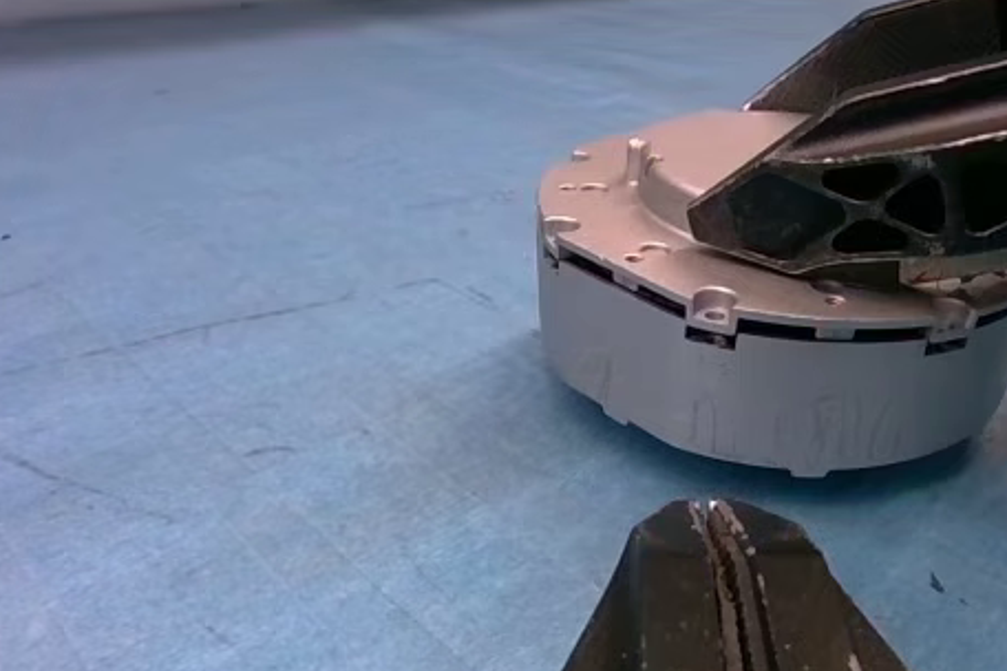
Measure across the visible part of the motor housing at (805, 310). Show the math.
True size: about 9.5 cm
Endpoints: (540, 185), (999, 402)
Apparent size = sqrt((999 - 540)^2 + (402 - 185)^2) = 508 px
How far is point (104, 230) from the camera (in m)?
0.240
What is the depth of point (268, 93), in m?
0.372
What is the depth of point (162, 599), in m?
0.131
